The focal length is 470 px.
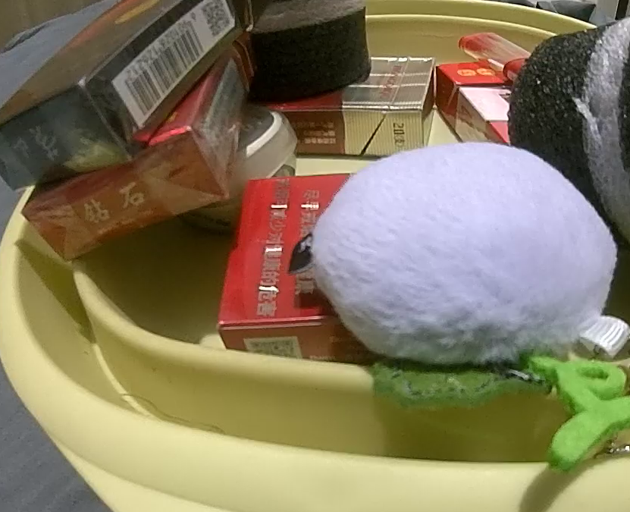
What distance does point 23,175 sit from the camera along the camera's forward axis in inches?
3.48

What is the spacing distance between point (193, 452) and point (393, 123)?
0.439 ft

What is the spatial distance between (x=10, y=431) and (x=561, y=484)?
0.162 meters

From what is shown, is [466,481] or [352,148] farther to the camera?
[352,148]

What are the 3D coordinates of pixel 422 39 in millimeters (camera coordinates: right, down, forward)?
(52, -118, 224)

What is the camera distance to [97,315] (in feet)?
0.295

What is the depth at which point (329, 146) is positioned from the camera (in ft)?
0.558

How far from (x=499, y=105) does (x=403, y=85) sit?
3.7 cm

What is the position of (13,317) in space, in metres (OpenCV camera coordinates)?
(-0.066, 0.010, 0.084)

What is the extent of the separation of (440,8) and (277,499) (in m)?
0.239

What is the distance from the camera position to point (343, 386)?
0.074 metres

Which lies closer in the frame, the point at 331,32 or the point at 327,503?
the point at 327,503

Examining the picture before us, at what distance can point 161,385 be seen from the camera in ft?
0.278

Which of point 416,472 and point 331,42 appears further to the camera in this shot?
point 331,42

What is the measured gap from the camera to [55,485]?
11.2 cm

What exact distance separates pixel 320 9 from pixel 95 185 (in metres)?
0.102

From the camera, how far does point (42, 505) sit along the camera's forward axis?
0.355ft

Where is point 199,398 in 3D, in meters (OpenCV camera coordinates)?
(-0.022, 0.026, 0.081)

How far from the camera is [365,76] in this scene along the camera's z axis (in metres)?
0.175

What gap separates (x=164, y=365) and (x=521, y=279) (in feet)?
0.207

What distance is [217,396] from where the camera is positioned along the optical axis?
0.258 ft
